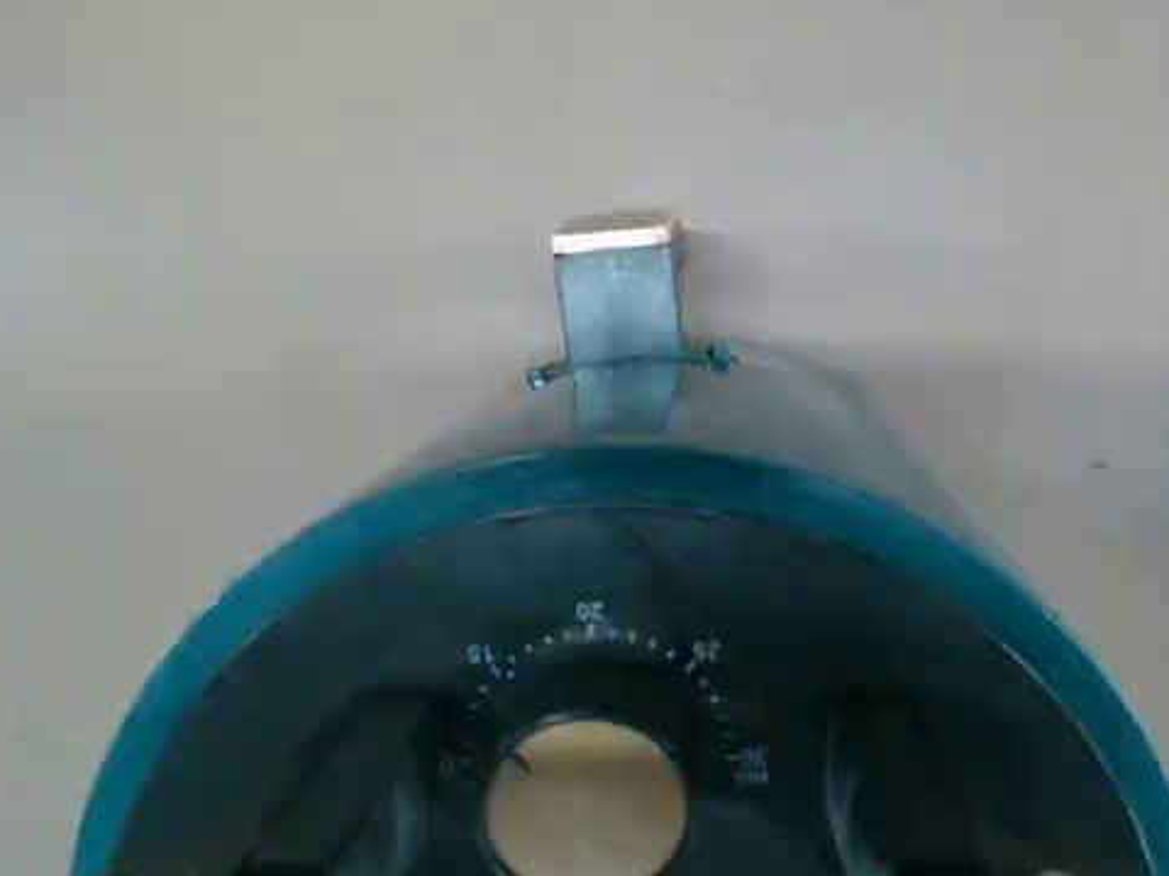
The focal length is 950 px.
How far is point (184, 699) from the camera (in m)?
0.16
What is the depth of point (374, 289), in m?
0.41
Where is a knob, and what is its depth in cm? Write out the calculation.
Location: (586, 804)
Opposite edges: (484, 811), (687, 811)
Size in the image = 687 - 484 = 203 px
Real size ~ 3.1 cm
Depth = focal length * real size / size in the image = 950 * 3.1 / 203 = 14.5 cm
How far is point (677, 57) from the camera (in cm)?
39.6
